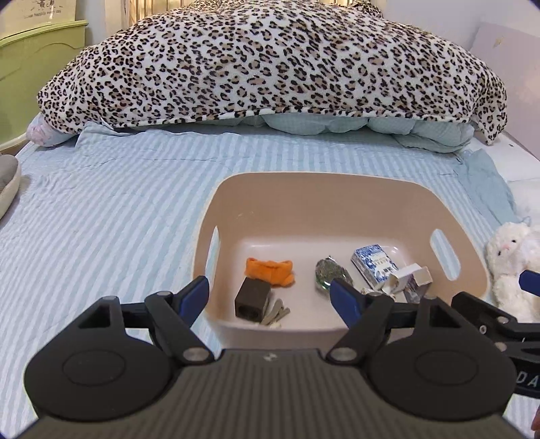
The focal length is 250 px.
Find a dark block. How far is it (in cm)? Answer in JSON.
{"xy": [252, 298], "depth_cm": 27.0}
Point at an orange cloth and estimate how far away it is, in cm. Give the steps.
Position in the image: (278, 273)
Edge pixels: (246, 270), (292, 273)
Size in pixels = √((292 - 246)² + (273 - 270)²) = 46 px
True size ≈ 5.8 cm
Depth = focal length × true size / size in pixels = 250 × 5.8 / 46 = 31.5 cm
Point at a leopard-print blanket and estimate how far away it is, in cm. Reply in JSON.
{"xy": [205, 60], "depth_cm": 50.7}
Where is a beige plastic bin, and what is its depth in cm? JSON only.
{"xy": [302, 218], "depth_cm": 35.0}
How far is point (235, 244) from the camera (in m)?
0.35
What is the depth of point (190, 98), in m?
0.56
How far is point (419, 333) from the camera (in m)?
0.06
